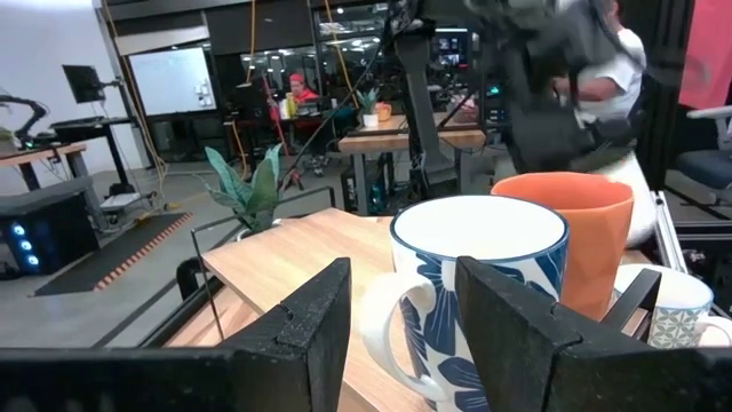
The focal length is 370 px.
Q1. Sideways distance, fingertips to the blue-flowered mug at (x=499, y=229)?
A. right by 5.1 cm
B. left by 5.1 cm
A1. A. right by 5.1 cm

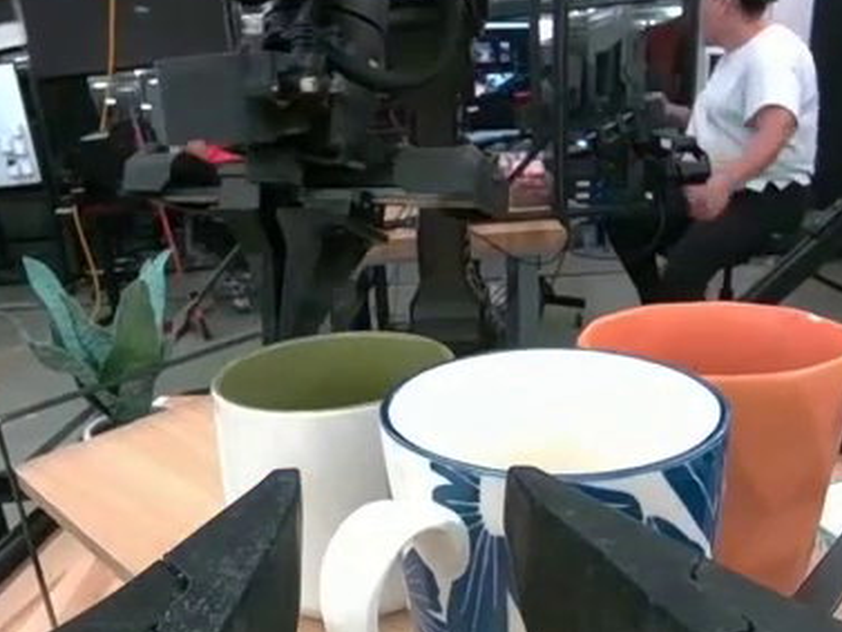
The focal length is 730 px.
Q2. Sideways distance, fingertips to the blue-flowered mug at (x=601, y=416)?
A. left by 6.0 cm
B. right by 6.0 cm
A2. B. right by 6.0 cm

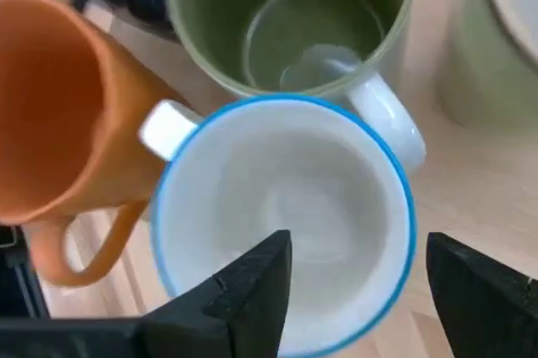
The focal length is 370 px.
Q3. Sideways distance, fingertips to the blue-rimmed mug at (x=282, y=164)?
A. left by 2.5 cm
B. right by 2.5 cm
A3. A. left by 2.5 cm

